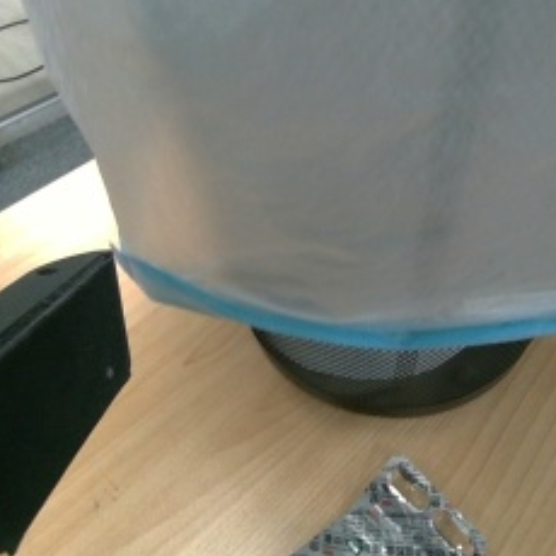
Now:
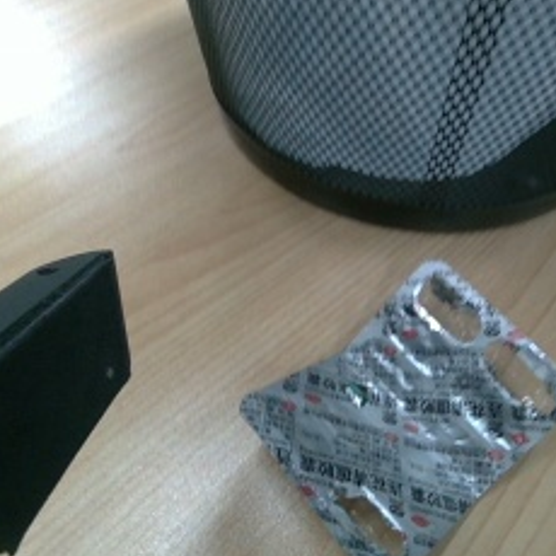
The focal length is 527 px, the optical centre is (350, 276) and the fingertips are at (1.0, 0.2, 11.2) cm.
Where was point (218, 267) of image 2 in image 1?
[261, 453]
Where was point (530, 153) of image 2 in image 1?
[471, 351]
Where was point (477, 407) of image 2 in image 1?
[430, 552]
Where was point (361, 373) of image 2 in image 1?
[358, 529]
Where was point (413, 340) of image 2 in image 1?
[389, 507]
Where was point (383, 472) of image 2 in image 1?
out of view
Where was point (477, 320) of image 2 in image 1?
[426, 495]
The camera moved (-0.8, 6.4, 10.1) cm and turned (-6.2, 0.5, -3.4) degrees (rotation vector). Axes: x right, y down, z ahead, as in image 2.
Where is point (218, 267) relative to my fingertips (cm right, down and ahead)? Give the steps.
Match in image 1: (261, 453)
Lens distortion: small
Without the rotation = (261, 453) rotated by (6.2, -0.5, 3.4) degrees = (251, 386)
Disparity in y = 386 - 267 = 119 px
Pixels from centre = 386 - 276 = 110 px
Depth = (focal length · move down - pixels from centre · move ahead) / disparity = (527 · 6.4 - 110 · 10.1) / 119 = (3372.8 - 1111) / 119 = 2261.8 / 119 = 19.0 cm
Right of the camera = (x - centre x) · depth / focal length = (218 - 350) · 19.0 / 527 = -4.8 cm
Down from the camera = (y - centre y) · depth / focal length = (267 - 276) · 19.0 / 527 = -0.3 cm
From the fingertips = (right, down, depth) - fingertips = (-4.8, -0.3, 19.0) - (1.0, 0.2, 11.2) = (-5.8, -0.5, 7.8) cm
Would the fingertips close on that exact spot? no
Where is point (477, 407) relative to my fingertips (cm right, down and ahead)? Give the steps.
Match in image 1: (430, 552)
Lens distortion: small
Without the rotation = (430, 552) rotated by (6.2, -0.5, 3.4) degrees = (407, 487)
Disparity in y = 487 - 407 = 80 px
Pixels from centre = 487 - 276 = 211 px
Depth = (focal length · move down - pixels from centre · move ahead) / disparity = (527 · 6.4 - 211 · 10.1) / 80 = (3372.8 - 2131.1) / 80 = 1241.7 / 80 = 15.5 cm
Right of the camera = (x - centre x) · depth / focal length = (477 - 350) · 15.5 / 527 = 3.7 cm
Down from the camera = (y - centre y) · depth / focal length = (407 - 276) · 15.5 / 527 = 3.9 cm
From the fingertips = (right, down, depth) - fingertips = (3.7, 3.9, 15.5) - (1.0, 0.2, 11.2) = (2.7, 3.7, 4.3) cm
Would the fingertips close on that exact spot? no
